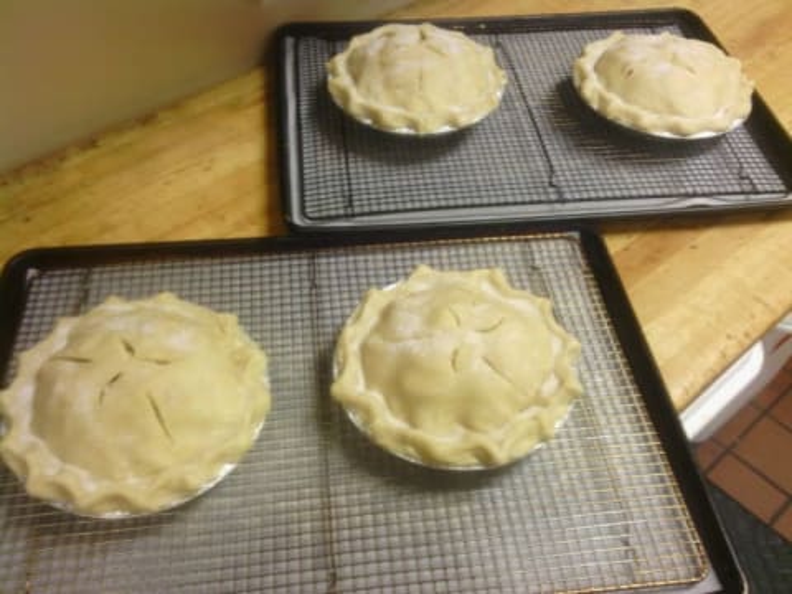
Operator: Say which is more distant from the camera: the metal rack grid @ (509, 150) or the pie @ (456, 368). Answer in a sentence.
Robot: The metal rack grid is deeper.
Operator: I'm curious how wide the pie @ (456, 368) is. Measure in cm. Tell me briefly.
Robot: 23.4 cm, roughly.
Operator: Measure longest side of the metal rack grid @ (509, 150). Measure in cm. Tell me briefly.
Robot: 56.8 cm, roughly.
